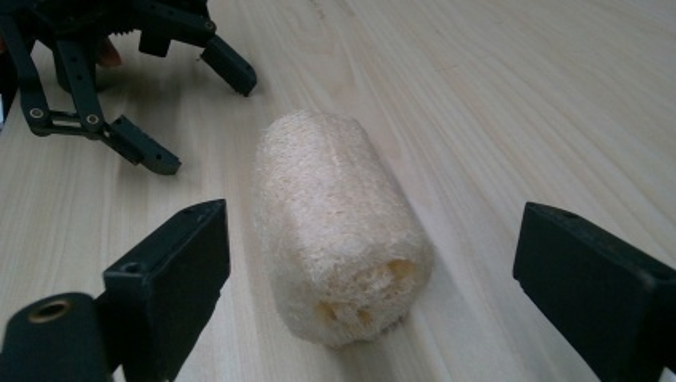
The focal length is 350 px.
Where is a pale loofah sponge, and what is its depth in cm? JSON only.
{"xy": [348, 247], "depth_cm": 11.4}
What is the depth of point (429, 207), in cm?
19.0
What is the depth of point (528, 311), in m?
0.15
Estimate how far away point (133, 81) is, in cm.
28.6
